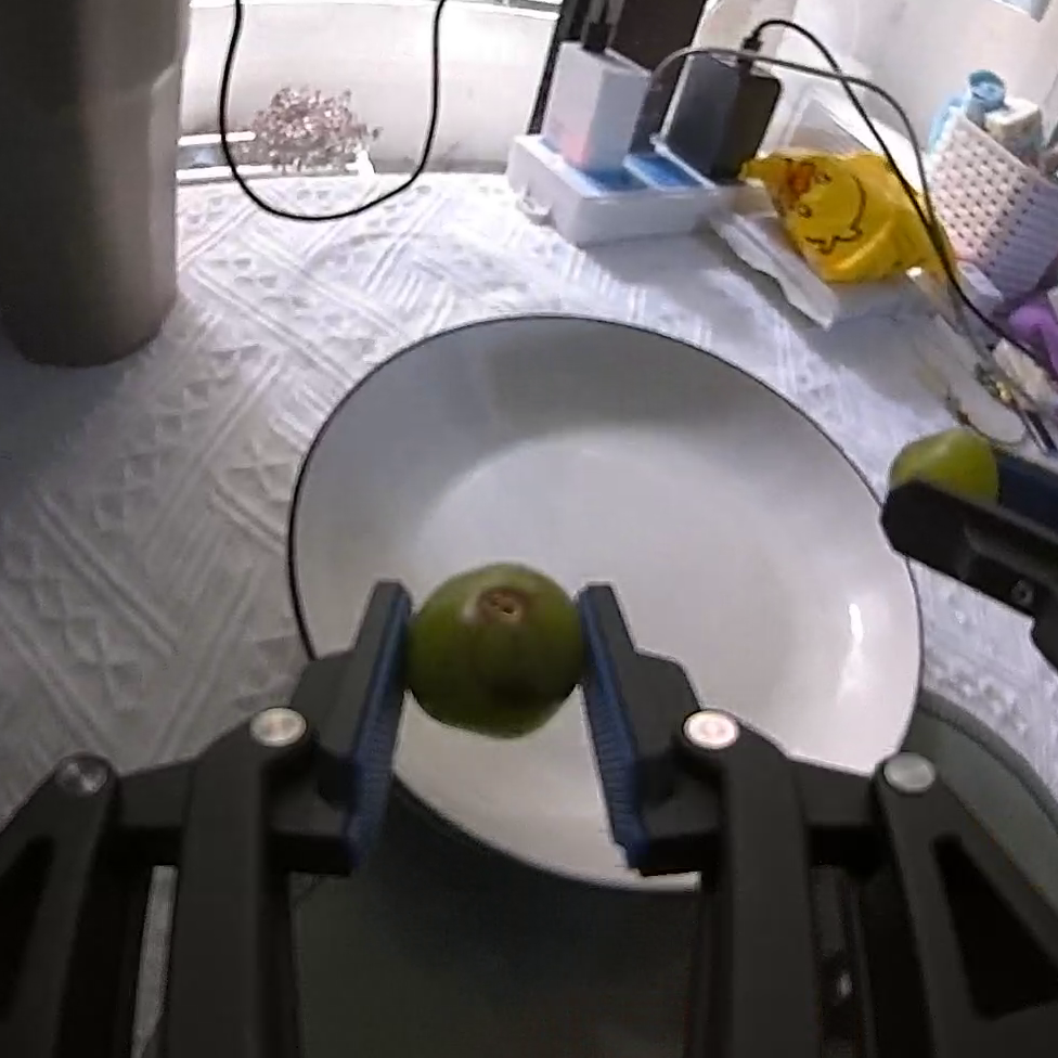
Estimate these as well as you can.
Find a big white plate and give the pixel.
(x=711, y=521)

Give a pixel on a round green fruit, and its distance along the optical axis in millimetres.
(x=494, y=665), 95 millimetres

